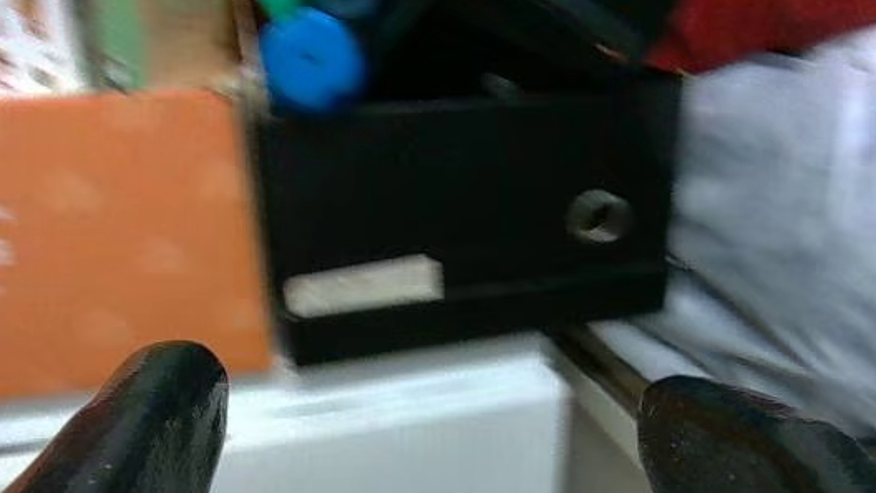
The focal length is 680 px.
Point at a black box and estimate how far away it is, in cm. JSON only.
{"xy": [515, 211], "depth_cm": 31.3}
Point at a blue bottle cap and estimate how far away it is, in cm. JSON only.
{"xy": [312, 53], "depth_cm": 26.6}
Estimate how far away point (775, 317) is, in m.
0.354
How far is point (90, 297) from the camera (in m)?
0.310
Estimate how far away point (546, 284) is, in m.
0.335
